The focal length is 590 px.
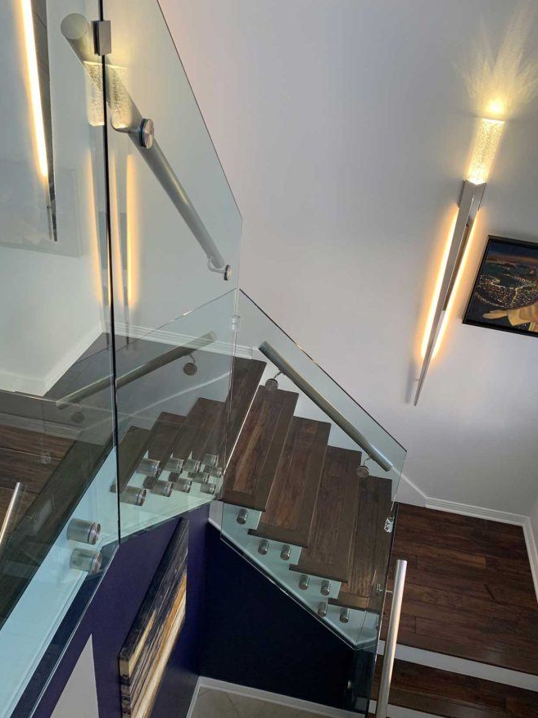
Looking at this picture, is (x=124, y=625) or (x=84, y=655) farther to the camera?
(x=124, y=625)

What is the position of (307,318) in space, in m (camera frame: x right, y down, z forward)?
(0.29, -0.30, 4.42)

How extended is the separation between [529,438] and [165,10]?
3870 mm

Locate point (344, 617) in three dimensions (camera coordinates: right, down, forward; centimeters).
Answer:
(46, 157, 349)

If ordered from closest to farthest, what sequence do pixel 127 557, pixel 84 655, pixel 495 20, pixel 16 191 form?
1. pixel 16 191
2. pixel 84 655
3. pixel 127 557
4. pixel 495 20

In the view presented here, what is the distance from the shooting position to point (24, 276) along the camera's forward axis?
1648 mm

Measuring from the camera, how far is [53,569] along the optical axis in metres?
1.33

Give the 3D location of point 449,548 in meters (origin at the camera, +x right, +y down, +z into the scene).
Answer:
(1.43, 1.50, 4.58)

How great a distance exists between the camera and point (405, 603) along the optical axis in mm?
4130

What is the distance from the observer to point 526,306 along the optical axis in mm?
4038

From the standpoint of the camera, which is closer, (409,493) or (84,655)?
(84,655)

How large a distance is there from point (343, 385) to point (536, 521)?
6.18 feet

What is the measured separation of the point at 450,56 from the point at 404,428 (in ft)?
8.53

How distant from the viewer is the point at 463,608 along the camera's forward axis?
4099 millimetres

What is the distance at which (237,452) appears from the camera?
3.41 m

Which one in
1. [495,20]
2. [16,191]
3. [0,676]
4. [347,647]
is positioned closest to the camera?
[0,676]

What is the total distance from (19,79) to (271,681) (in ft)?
14.2

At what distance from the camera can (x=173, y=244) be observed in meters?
1.87

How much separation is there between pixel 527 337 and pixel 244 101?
2510 mm

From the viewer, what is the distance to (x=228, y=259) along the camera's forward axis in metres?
2.53

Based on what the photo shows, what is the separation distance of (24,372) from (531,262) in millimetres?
3407

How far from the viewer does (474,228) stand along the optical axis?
392cm

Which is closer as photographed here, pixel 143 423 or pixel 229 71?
pixel 143 423
